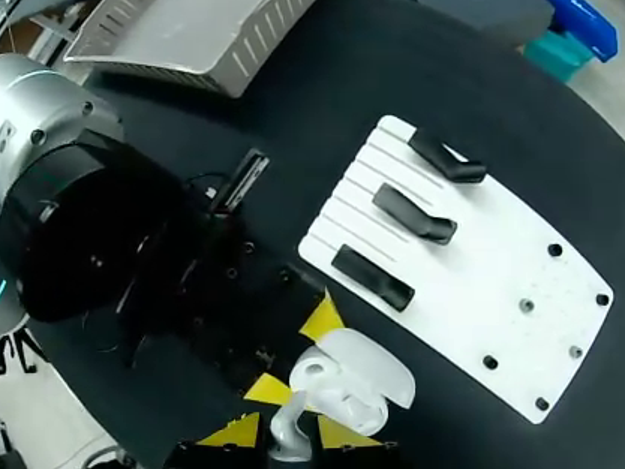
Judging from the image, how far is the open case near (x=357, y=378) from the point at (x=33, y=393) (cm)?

239.4 centimetres

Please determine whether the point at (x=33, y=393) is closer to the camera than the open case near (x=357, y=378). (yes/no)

No

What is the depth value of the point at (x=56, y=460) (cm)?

119.2 centimetres

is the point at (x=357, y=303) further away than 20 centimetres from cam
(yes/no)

Yes

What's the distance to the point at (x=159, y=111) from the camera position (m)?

0.351 metres

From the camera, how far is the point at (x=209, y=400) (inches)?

11.3 inches

